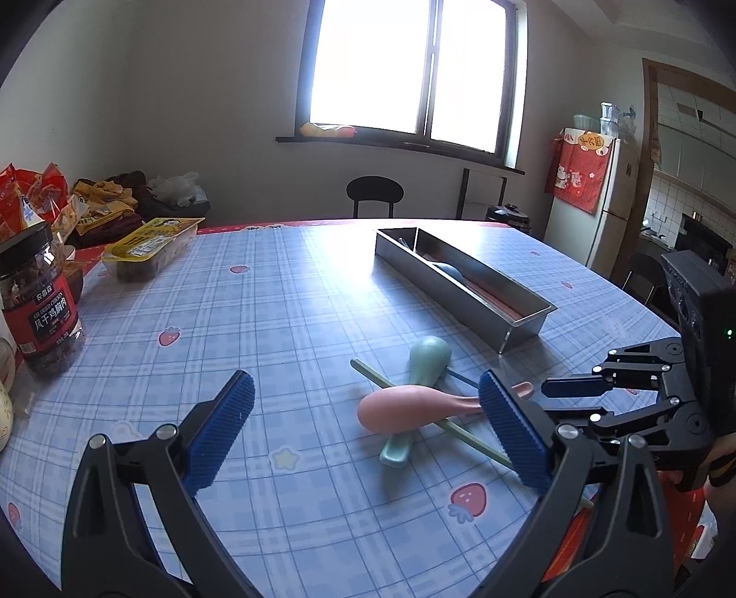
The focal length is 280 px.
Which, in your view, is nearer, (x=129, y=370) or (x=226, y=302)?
(x=129, y=370)

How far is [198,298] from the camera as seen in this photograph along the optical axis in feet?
0.97

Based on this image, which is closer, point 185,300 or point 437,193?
point 185,300

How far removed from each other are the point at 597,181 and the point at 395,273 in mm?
1801

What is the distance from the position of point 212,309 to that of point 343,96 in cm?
134.9

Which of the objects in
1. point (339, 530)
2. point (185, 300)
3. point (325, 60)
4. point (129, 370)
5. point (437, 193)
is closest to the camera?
point (339, 530)

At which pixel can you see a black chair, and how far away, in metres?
[374, 193], 1.175 metres

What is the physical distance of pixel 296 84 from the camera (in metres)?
0.98

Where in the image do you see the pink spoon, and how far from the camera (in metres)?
[400, 406], 0.172 metres

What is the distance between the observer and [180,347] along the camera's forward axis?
0.732 ft

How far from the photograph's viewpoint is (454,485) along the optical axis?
143 millimetres

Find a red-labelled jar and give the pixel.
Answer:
(41,299)

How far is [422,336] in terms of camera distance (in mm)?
280

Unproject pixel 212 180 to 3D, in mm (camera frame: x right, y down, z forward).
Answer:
(-683, -505, 1036)

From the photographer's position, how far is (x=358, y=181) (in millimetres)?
1146

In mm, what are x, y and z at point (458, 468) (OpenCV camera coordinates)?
(60, 114, 155)

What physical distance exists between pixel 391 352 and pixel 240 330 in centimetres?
14.7

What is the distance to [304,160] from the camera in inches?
45.57

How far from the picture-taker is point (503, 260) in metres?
0.51

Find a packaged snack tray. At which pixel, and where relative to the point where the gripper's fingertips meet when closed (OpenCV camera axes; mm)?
(147, 243), offset (-330, -112, 195)

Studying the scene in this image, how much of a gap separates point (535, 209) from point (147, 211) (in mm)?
2300
